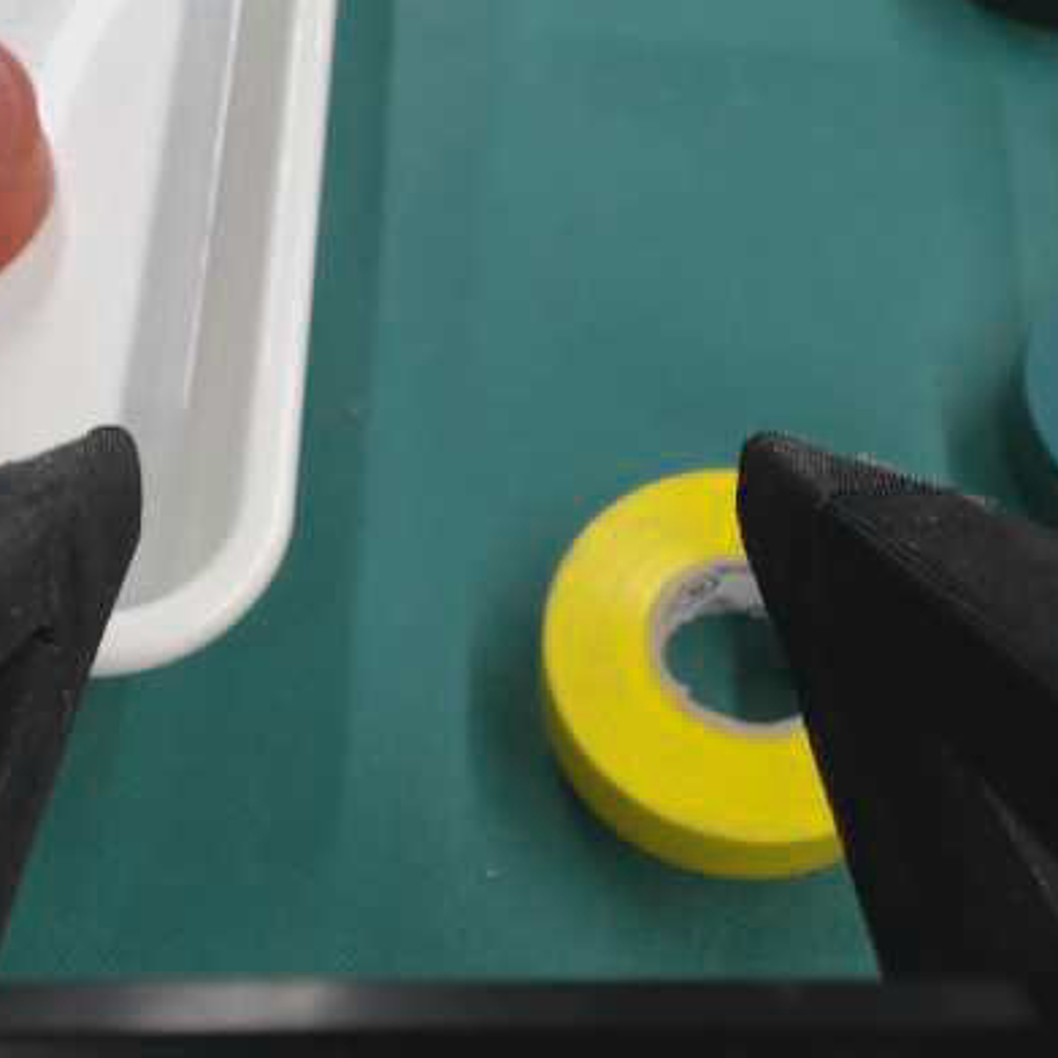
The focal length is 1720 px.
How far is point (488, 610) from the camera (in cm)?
33.7
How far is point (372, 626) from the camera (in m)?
0.334
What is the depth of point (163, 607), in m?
0.289
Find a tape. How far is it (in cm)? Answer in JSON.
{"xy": [718, 794], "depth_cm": 29.6}
